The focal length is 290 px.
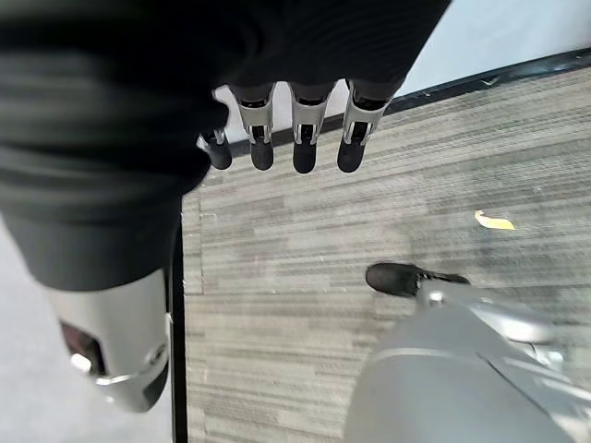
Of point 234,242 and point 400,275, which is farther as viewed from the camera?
point 234,242

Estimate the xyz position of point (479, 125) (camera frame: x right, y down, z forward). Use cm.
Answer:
(37.6, -20.8, 55.6)

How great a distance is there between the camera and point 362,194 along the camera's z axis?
0.647m

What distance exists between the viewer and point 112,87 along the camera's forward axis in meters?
0.050

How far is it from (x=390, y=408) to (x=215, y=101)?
0.176 m

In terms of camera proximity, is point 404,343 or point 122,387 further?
point 404,343

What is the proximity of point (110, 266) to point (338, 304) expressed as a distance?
2.098 ft

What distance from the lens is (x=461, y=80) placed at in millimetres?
559

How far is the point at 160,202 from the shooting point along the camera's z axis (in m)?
0.065

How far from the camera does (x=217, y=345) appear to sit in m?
0.824

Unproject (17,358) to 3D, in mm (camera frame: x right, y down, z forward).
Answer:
(-465, 216, 514)

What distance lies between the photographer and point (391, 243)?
24.31 inches

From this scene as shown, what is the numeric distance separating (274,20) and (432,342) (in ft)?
0.687

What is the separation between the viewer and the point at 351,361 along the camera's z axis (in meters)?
0.647

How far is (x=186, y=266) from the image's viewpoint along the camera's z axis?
0.889 metres

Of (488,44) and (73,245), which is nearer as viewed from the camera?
(73,245)

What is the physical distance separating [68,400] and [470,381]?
0.716 meters
